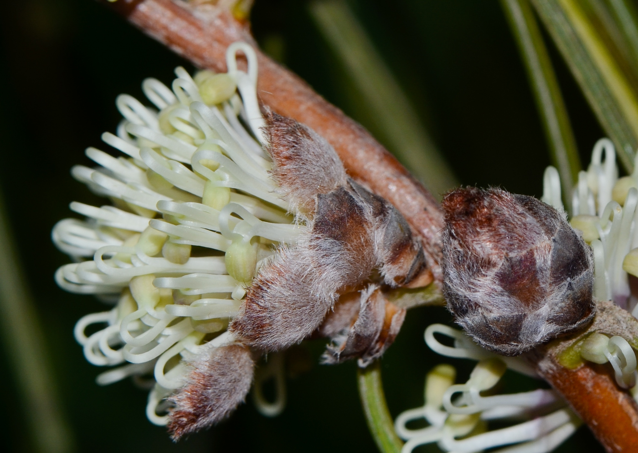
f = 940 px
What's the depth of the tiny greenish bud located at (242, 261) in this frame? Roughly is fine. Approximately 0.04 m.
